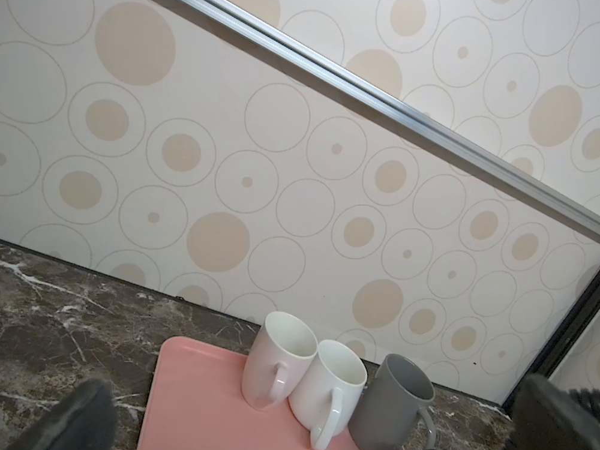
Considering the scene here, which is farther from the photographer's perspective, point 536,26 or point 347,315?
point 347,315

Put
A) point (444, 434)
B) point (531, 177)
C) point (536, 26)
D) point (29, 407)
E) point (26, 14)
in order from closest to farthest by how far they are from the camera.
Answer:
point (29, 407) < point (26, 14) < point (536, 26) < point (531, 177) < point (444, 434)

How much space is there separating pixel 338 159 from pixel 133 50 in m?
0.348

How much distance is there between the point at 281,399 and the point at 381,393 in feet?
0.459

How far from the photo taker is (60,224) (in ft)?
2.092

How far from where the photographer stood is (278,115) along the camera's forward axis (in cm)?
62.4

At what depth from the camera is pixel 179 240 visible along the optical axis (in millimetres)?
685

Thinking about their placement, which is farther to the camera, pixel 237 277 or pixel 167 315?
pixel 237 277

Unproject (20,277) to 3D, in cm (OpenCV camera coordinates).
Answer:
(-37.2, 6.1, 55.9)

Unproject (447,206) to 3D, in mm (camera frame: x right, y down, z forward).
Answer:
(275, -35, 743)

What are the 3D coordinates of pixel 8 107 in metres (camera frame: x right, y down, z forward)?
(-0.406, -0.156, 0.557)

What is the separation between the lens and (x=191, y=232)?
2.244 feet

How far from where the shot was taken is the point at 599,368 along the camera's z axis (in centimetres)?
83.9

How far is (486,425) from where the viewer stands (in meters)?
0.836

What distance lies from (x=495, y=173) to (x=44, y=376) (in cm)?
69.6

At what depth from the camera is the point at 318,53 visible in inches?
23.04

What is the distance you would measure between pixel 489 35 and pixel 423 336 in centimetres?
56.0

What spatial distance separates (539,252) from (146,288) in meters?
0.752

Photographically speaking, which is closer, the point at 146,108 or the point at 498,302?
the point at 146,108

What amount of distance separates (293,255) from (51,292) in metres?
0.366

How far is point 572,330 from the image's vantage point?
883mm

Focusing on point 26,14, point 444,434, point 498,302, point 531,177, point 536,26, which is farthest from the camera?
point 498,302

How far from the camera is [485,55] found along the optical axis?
62.5cm
